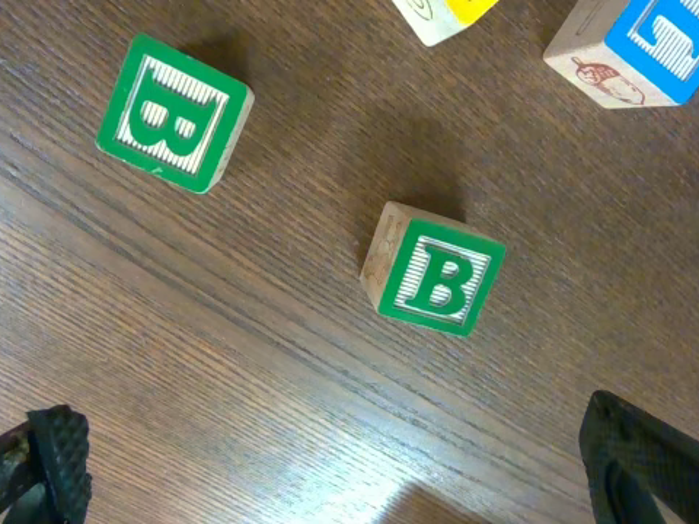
camera depth of the spot at (223,67) = 14.1 centimetres
dist the spot at (111,373) to the spot at (436,136) = 13.9 centimetres
the spot at (77,156)–the spot at (223,67) distance = 5.3 centimetres
the spot at (348,433) vs the spot at (436,136) nearer = the spot at (436,136)
the spot at (77,156) vs the spot at (162,125) farther = the spot at (77,156)
